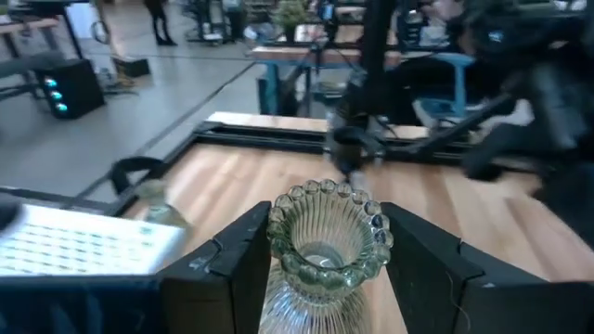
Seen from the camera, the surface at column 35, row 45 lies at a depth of 328.0 centimetres.
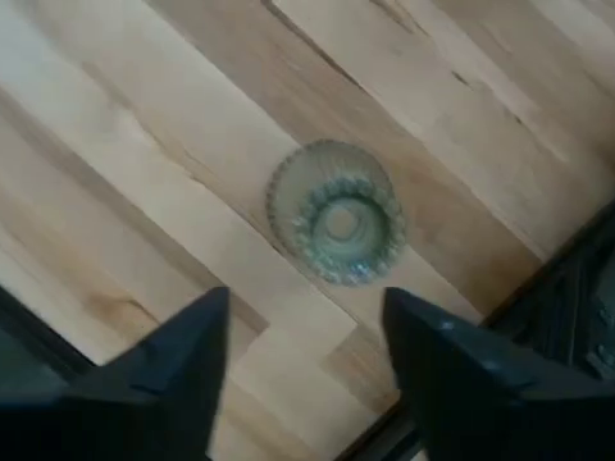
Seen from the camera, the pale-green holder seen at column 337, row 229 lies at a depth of 24.1 centimetres.
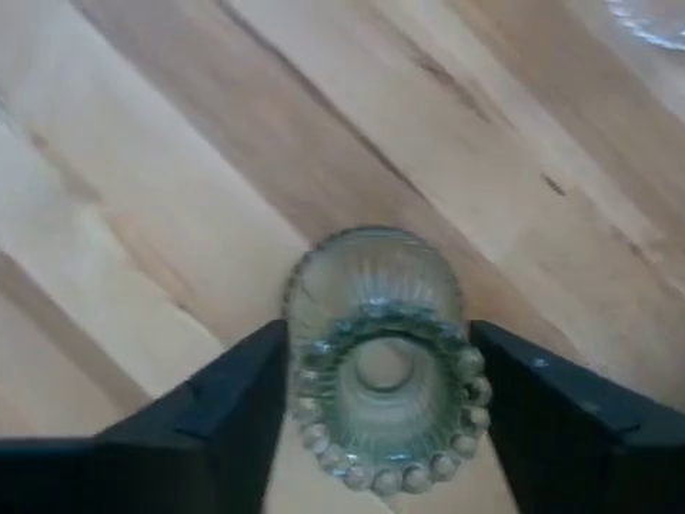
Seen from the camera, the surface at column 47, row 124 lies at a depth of 18.2 centimetres.
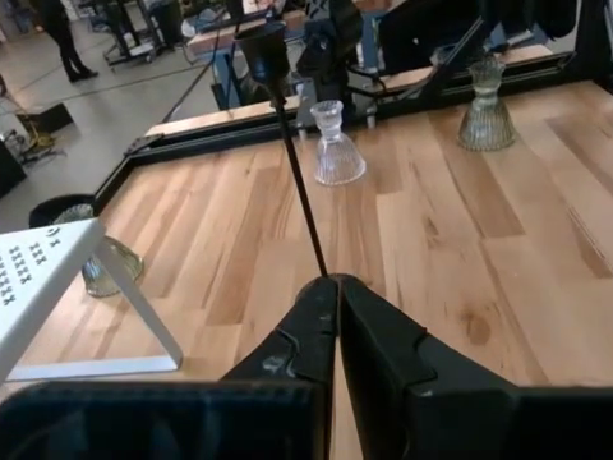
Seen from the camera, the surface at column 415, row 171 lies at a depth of 51.1 centimetres.
